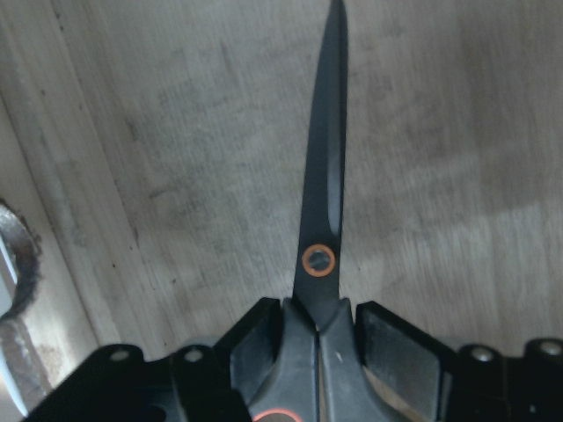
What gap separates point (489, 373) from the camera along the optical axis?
92 millimetres

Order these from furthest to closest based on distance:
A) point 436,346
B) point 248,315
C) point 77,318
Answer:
point 77,318 > point 248,315 > point 436,346

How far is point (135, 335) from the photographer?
0.555ft

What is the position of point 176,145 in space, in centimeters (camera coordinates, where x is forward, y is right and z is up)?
(17.6, -4.8, 2.8)

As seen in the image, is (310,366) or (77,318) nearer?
(310,366)

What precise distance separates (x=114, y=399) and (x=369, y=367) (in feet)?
0.247

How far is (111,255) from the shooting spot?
16.6 cm

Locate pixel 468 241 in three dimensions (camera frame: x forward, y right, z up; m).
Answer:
(0.176, 0.077, -0.013)

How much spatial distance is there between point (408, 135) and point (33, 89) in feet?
0.466

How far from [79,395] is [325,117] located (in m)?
0.093

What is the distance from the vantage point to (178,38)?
0.167m

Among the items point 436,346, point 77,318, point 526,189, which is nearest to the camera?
point 436,346

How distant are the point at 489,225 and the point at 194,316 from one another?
0.449ft

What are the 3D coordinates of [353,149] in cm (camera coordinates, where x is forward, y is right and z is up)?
(17.1, 2.7, 2.5)

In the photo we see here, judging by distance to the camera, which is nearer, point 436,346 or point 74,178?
point 436,346

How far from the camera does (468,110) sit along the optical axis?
0.540 ft

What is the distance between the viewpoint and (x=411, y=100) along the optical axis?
0.543ft

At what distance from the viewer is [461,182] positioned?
0.171 metres

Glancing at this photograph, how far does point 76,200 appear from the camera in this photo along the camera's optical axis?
0.153 m

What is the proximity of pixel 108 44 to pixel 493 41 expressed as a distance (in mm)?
154

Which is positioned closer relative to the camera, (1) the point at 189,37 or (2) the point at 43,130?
(2) the point at 43,130

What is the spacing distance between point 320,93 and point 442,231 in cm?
9.0

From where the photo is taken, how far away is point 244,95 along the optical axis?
0.170m
